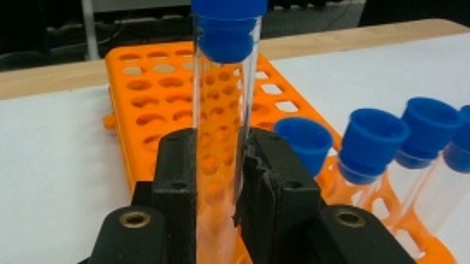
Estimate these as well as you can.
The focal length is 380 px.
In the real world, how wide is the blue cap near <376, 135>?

1.4 centimeters.

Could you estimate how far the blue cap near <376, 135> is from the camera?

10.3 centimeters.

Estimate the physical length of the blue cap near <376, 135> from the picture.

2.2 centimeters.

